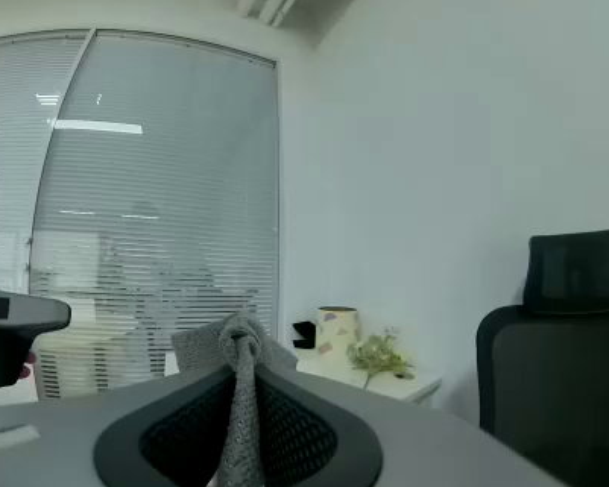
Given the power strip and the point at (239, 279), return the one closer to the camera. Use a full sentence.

The camera can't see the power strip from here.

